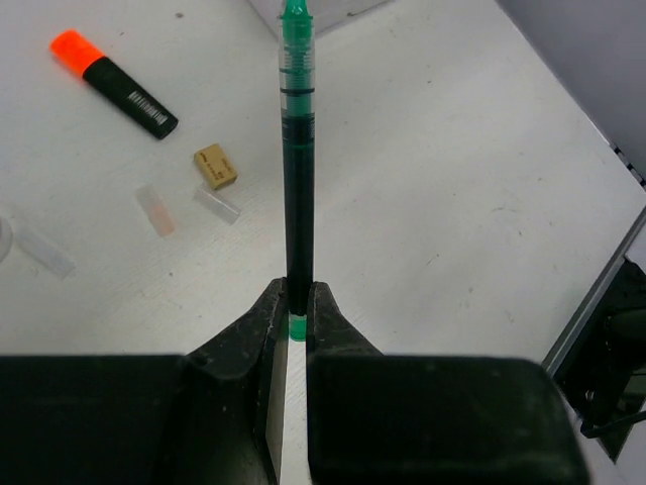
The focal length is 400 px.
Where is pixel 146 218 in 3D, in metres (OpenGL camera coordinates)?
(-0.130, 0.021, -0.305)

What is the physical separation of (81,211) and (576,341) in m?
0.486

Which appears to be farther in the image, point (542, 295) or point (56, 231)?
point (542, 295)

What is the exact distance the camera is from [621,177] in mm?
521

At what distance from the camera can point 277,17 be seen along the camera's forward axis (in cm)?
37.6

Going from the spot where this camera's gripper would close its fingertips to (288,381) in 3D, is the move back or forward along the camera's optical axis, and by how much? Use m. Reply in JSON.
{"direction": "forward", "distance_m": 0.161}

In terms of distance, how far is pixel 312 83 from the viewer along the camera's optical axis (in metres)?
0.110

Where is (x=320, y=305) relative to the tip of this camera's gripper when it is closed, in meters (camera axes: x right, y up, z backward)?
(0.007, -0.001, 0.034)

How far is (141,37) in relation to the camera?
0.340m

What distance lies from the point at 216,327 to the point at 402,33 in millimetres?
381

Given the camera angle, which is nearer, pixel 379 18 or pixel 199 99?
pixel 199 99

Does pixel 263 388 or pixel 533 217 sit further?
pixel 533 217

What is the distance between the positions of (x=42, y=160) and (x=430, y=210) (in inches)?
13.28

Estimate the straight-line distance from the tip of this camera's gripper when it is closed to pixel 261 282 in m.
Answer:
0.179

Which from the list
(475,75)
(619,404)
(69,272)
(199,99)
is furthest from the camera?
(475,75)

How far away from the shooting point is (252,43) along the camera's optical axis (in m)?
0.377

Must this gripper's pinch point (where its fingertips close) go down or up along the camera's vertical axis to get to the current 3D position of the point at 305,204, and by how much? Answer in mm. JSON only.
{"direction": "up", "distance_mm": 30}

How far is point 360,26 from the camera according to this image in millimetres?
430

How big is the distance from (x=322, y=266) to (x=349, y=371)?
31.1cm

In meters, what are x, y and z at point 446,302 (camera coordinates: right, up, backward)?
(0.126, -0.054, -0.380)

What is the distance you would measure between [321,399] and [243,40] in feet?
1.313

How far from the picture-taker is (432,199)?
15.93 inches

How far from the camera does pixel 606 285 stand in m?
0.454

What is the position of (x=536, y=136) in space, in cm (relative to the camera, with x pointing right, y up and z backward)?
(27.2, 13.4, -48.3)

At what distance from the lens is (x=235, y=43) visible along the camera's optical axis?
0.371 meters

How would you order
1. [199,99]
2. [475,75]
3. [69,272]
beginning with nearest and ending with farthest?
[69,272] → [199,99] → [475,75]

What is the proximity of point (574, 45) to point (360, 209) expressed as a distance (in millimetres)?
432
